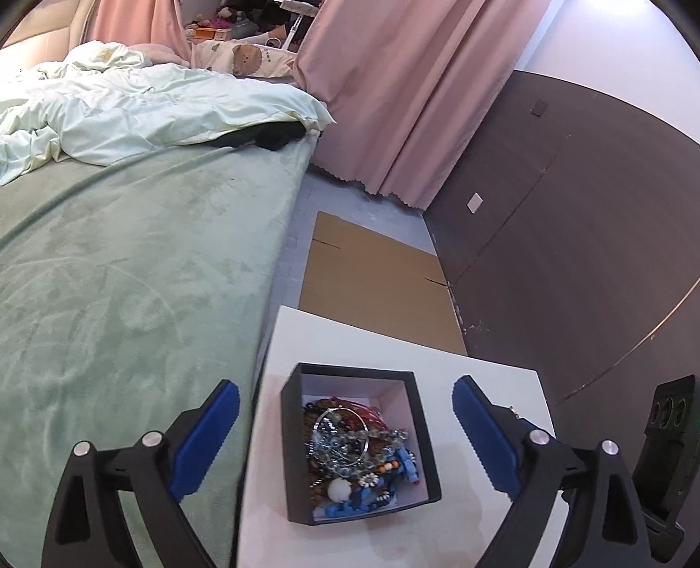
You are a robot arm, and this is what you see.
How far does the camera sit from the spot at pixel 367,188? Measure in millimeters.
1617 millimeters.
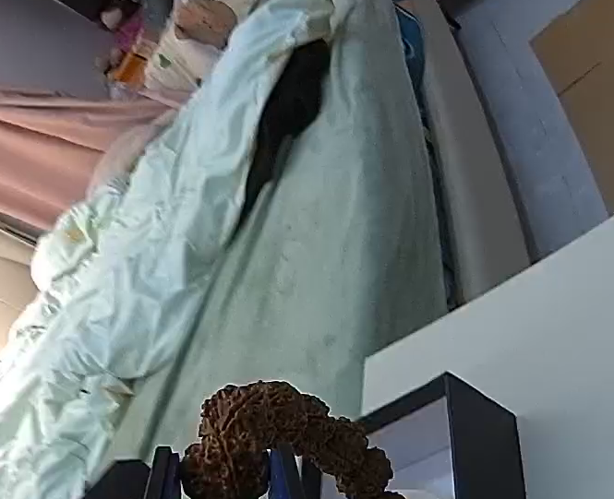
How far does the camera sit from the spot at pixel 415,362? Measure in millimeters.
359 millimeters.
